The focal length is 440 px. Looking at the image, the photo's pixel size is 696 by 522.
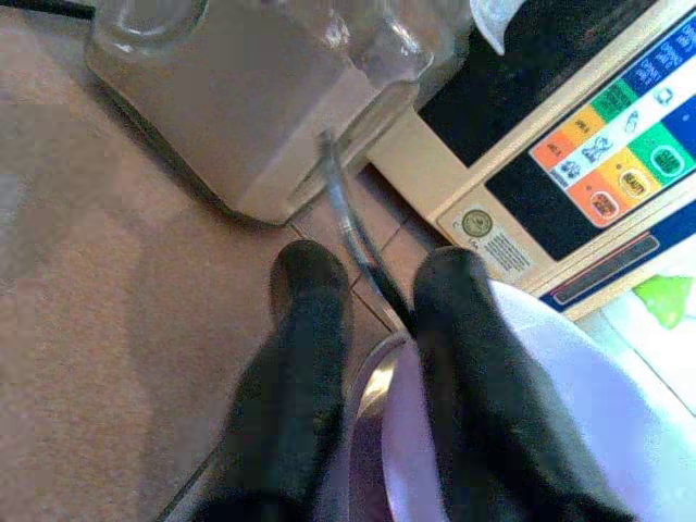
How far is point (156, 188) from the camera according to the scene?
0.175 metres

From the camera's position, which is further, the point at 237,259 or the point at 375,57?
the point at 237,259

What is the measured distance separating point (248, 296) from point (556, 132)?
20.1 centimetres

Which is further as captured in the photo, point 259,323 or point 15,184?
point 259,323

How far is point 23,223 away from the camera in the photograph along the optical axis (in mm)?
130

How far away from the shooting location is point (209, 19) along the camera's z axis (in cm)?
15.0

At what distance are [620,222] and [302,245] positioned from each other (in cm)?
23.3

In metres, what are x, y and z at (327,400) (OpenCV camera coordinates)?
(-0.003, 0.020, 0.064)

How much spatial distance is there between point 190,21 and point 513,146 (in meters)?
0.191

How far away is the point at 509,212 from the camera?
28.0cm

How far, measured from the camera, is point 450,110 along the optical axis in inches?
10.50

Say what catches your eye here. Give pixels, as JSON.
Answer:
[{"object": "spoon handle", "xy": [355, 240]}]

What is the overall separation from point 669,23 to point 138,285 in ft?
0.906

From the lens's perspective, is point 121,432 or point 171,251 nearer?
point 121,432

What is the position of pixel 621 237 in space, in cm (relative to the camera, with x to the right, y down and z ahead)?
(16.6, -1.6, 26.7)

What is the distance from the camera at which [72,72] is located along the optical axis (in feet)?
0.597

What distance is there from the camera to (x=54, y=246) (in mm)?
132

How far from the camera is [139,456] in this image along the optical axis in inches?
4.48
